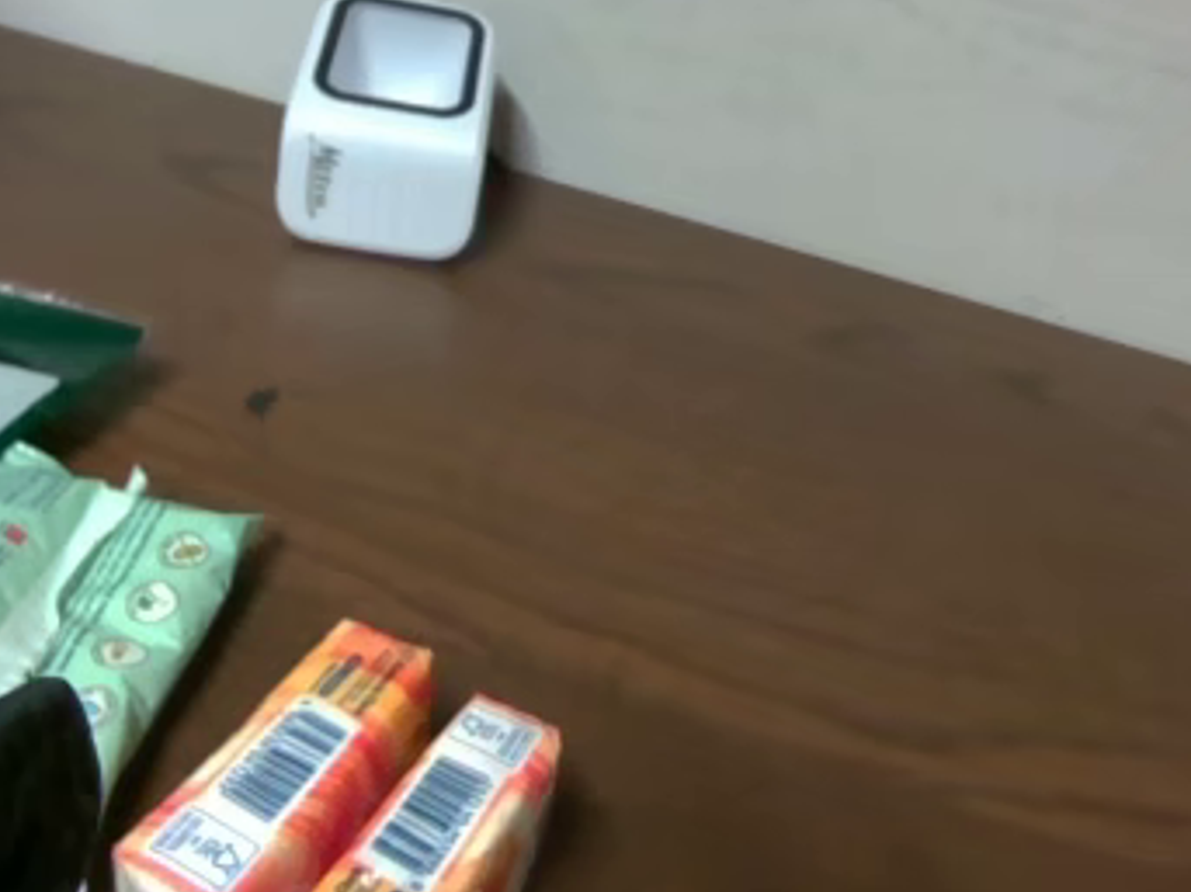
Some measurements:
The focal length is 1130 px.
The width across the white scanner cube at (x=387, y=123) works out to 8.6 cm.
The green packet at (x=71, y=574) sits 28.7 cm from the camera.
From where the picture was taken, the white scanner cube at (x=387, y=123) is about 49.0 cm away.
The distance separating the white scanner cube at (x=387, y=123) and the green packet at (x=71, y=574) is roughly 25.9 cm.
